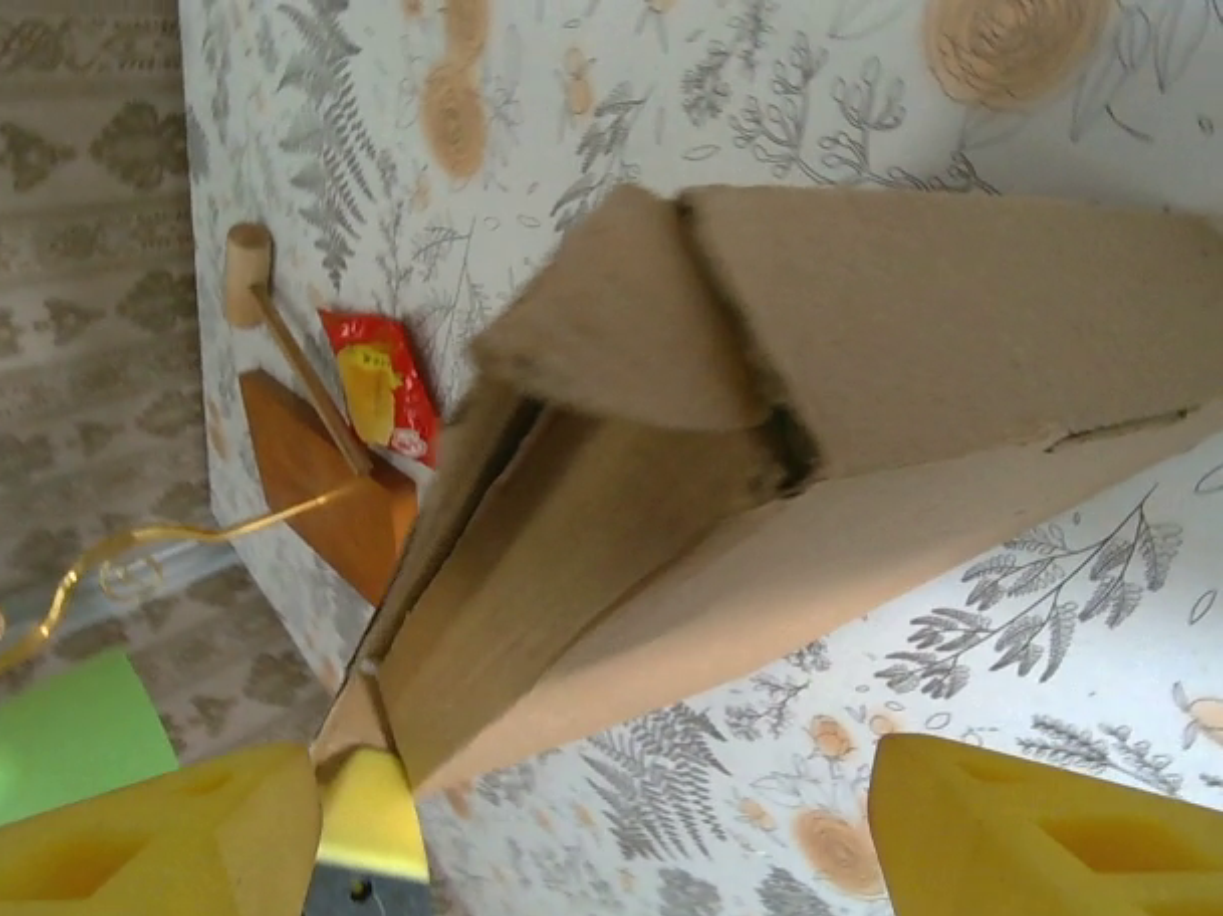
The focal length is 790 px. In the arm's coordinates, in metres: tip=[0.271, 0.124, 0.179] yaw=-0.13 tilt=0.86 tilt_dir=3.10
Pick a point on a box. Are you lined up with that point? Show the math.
Box: pixel (762, 406)
Where the gripper would land if lowered straight down: (1103, 406)
Gap right in the image ≈ 0.002 m
Gap up in the image ≈ 0.043 m
Image right, in the arm's axes = (cos(yaw), sin(yaw)) = (cos(-0.13), sin(-0.13)) = (0.992, -0.130)
Image up, in the arm's axes = (-sin(yaw), cos(yaw)) = (0.130, 0.992)
Move = gap right · image right + gap up · image up = 0.002 · (0.992, -0.130) + 0.043 · (0.130, 0.992) = (0.008, 0.042) m
New position = tip + move = (0.271, 0.124) + (0.008, 0.042) = (0.279, 0.166) m
Distance to move = √(0.008² + 0.042²) = 0.043 m
Lined up (within 0.02 m)? 0.043 ≥ 0.02, so no
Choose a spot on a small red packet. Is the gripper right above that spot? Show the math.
Small red packet: pixel (390, 406)
Where the gripper would land if lowered straight down: (1103, 406)
Gap right in the image ≈ -0.316 m
Gap up in the image ≈ -0.091 m
Image right, in the arm's axes = (cos(yaw), sin(yaw)) = (cos(-0.13), sin(-0.13)) = (0.992, -0.130)
Image up, in the arm's axes = (-sin(yaw), cos(yaw)) = (0.130, 0.992)
Move = gap right · image right + gap up · image up = -0.316 · (0.992, -0.130) + (-0.091) · (0.130, 0.992) = (-0.325, -0.049) m
New position = tip + move = (0.271, 0.124) + (-0.325, -0.049) = (-0.054, 0.075) m
Distance to move = √((-0.325)² + (-0.049)²) = 0.329 m
Lined up (within 0.02 m)? 0.329 ≥ 0.02, so no
